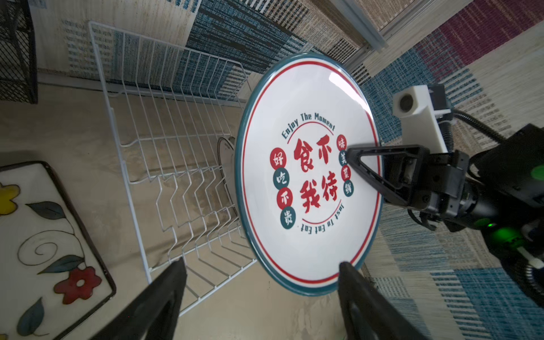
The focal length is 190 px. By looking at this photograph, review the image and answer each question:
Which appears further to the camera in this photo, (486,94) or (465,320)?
(465,320)

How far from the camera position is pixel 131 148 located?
381 mm

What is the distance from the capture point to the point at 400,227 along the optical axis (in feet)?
2.141

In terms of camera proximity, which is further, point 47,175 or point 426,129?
point 47,175

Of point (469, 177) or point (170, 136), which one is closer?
point (469, 177)

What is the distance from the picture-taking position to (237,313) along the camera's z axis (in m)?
0.383

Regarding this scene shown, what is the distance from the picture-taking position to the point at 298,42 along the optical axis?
549mm

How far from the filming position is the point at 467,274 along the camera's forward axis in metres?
0.546

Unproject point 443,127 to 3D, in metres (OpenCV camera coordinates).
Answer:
(0.228, -0.045, 0.240)

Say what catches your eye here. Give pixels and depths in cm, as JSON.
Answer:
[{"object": "square flowered plate", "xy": [44, 235], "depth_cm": 24.3}]

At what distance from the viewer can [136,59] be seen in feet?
1.324

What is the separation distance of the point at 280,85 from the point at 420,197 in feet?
0.620

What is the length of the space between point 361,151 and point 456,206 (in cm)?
10.2

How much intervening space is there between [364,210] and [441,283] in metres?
0.637

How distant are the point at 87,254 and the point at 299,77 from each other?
13.49 inches

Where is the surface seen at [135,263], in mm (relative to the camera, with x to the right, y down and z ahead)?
(-213, 153, 316)

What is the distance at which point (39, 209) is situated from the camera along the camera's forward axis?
249 millimetres

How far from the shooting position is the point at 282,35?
19.78 inches
